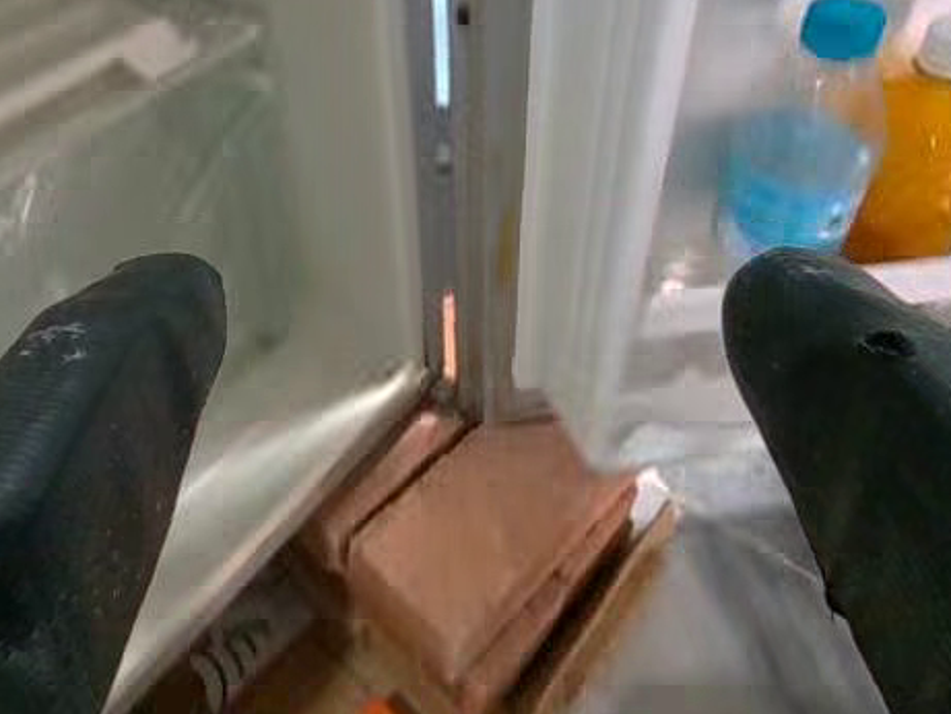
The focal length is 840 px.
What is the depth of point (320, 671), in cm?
62.4
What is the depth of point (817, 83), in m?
0.348
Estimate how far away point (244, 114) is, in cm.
45.8
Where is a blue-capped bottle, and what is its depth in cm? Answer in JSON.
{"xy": [803, 157], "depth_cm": 36.3}
